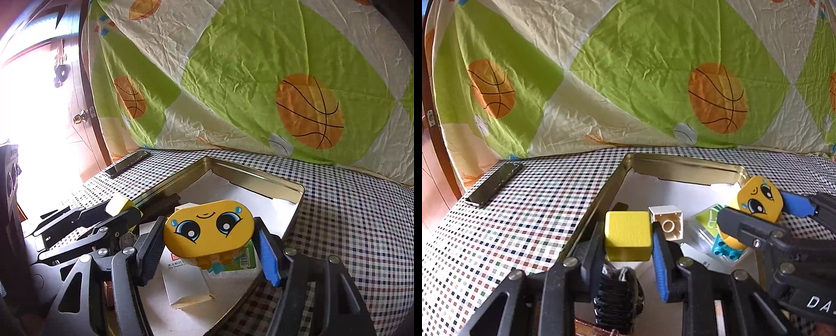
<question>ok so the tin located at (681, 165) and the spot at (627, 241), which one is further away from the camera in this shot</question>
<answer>That's the tin located at (681, 165).</answer>
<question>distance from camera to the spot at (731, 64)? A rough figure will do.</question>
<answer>It's 30 cm away.</answer>
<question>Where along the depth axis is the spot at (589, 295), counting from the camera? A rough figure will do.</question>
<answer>6 cm or so.</answer>
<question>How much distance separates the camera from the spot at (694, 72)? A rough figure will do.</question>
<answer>31 cm.</answer>
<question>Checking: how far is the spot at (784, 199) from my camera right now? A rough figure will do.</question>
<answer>11 cm.</answer>
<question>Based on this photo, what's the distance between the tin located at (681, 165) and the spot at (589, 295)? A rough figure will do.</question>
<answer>Best guess: 25 cm.</answer>
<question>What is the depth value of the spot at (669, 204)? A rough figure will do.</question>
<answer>It's about 25 cm away.</answer>
